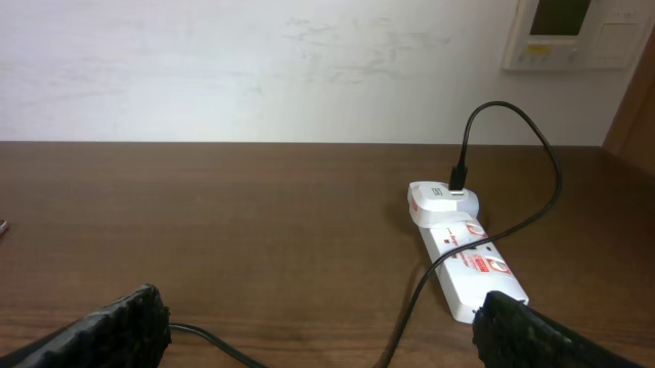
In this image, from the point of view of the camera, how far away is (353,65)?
562mm

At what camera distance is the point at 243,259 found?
1.154 feet

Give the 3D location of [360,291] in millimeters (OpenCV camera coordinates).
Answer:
(34, 104, 316)

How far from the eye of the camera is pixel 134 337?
8.1 cm

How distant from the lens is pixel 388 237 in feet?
1.28

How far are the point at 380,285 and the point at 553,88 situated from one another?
0.52 metres

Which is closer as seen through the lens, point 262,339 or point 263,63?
point 262,339

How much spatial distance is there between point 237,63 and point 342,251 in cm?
37.4

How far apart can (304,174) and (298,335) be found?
0.931 feet

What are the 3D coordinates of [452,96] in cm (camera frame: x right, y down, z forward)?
(22.8, -15.4, 59.0)

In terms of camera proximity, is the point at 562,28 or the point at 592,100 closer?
the point at 562,28

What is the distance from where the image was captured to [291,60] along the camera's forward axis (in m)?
0.56

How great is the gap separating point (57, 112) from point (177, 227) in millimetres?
399

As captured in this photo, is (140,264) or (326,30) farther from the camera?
(326,30)

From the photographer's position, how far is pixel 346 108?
0.60 meters

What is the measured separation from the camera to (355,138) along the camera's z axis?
0.63 m

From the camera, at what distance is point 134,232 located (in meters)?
0.39
